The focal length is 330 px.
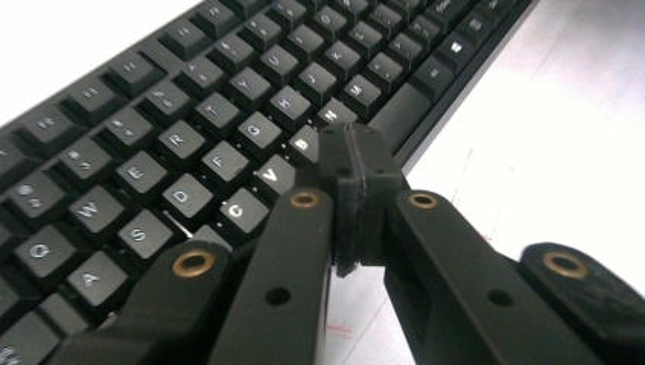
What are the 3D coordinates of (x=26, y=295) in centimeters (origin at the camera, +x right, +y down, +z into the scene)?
(-9.3, 3.5, 10.3)

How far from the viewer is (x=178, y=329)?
0.046 meters

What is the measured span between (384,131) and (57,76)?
157mm

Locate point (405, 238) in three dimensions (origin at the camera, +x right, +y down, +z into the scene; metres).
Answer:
(0.017, 0.011, 0.068)

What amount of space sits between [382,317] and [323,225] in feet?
0.271

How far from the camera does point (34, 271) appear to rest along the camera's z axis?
104 mm

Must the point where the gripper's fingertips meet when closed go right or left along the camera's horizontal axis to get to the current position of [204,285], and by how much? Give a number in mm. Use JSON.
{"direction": "left", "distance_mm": 24}

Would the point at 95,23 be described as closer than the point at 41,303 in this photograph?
No

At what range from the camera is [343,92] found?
149 millimetres

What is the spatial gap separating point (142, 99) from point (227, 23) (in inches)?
2.14

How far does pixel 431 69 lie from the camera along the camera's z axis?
0.162 metres

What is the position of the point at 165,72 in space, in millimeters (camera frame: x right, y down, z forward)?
(-69, -48, 143)

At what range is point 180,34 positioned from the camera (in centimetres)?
14.8

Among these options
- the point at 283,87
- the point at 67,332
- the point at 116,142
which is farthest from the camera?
the point at 283,87

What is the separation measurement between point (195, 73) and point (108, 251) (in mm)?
78

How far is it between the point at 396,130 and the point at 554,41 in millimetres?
151

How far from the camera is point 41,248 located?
10.7 cm

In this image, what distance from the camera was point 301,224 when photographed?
6.5cm

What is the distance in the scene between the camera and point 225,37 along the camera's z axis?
154mm

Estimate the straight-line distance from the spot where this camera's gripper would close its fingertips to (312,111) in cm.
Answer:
4.7

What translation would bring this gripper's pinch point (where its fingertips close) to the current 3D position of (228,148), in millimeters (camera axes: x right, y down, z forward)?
(-41, -9, 21)

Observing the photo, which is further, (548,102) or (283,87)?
(548,102)

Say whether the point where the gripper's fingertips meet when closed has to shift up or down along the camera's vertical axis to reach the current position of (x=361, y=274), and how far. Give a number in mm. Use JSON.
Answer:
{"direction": "down", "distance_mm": 43}

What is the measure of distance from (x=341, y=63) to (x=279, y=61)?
0.095 feet

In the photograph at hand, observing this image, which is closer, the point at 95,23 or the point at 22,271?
the point at 22,271

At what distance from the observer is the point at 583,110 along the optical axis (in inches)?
7.48

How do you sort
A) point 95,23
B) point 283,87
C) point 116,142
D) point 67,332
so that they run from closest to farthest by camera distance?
point 67,332 < point 116,142 < point 283,87 < point 95,23
